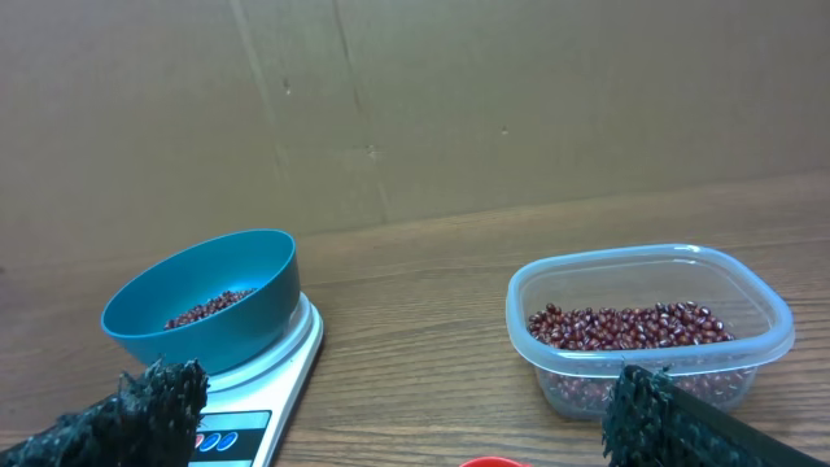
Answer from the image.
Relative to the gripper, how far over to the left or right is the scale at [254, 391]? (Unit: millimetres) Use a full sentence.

Relative to the jaws, the side-to-side position of the scale at [254, 391] is 130 millimetres to the left.

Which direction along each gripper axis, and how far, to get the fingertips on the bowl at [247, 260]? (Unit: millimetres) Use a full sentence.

The hand-frame displacement from the fingertips to the bowl at [247, 260] is 178 millimetres to the left, 143 millimetres down and 323 millimetres forward.

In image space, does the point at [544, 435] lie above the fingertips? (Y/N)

N.

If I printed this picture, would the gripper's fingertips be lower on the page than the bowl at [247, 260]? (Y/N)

Y.

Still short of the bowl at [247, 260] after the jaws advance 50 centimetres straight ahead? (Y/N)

N

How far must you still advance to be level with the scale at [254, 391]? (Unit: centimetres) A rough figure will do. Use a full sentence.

Looking down the gripper's axis, the fingertips are behind the scale at [254, 391] by 19 centimetres.

